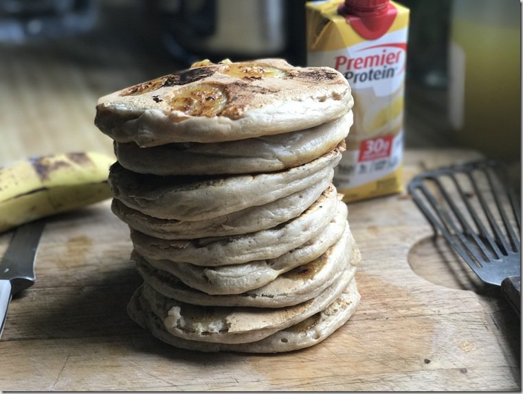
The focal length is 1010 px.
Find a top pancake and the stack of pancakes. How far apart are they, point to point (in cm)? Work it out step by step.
Top pancake: at (225, 103), depth ≈ 44.2 cm
Stack of pancakes: at (236, 203), depth ≈ 43.7 cm
Difference across the image ≈ 4.4 cm
Depth difference = 44.2 - 43.7 = 0.5 cm
Total distance = √(difference across the image² + depth difference²) = √(4.4² + 0.5²) = 4.4 cm
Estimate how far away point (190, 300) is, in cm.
46.1
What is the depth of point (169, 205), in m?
0.439
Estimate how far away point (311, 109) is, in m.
0.441
